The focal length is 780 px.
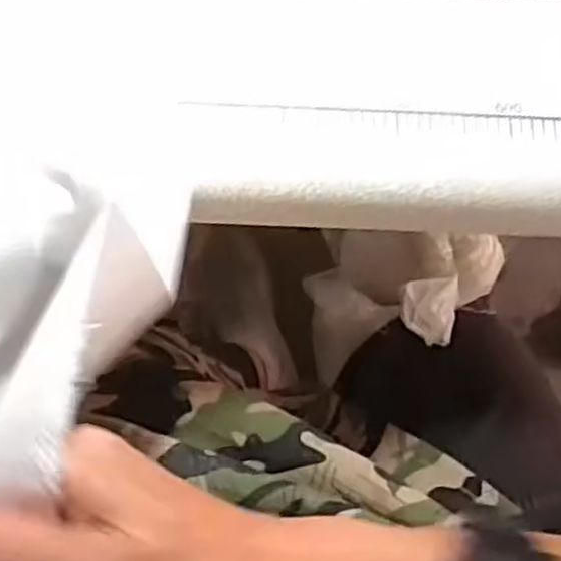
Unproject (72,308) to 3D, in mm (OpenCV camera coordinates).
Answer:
(-69, 9, 257)

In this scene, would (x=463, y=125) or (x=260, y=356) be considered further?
(x=260, y=356)

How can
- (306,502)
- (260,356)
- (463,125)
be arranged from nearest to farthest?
(463,125), (306,502), (260,356)

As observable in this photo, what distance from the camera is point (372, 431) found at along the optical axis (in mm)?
556

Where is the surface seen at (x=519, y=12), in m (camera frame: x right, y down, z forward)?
(0.109, -0.123, 0.365)

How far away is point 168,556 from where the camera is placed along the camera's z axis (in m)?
0.257

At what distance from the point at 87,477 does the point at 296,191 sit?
153 mm

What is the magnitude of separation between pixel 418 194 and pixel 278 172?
0.062m

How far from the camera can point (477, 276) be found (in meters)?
0.522

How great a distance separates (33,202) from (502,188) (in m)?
0.201

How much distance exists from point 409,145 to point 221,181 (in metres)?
0.084

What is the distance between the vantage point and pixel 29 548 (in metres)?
0.251

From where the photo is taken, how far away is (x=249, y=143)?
13.39 inches

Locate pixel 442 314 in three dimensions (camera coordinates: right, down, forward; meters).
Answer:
(0.107, 0.023, 0.521)

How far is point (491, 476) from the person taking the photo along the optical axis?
472 mm

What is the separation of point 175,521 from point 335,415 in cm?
34.8

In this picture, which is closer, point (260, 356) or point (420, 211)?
point (420, 211)

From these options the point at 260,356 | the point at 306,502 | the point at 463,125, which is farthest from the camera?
the point at 260,356

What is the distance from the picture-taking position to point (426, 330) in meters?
0.524

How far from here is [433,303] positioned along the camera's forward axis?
516 millimetres

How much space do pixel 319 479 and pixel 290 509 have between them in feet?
0.111

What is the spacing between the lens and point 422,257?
51.7cm
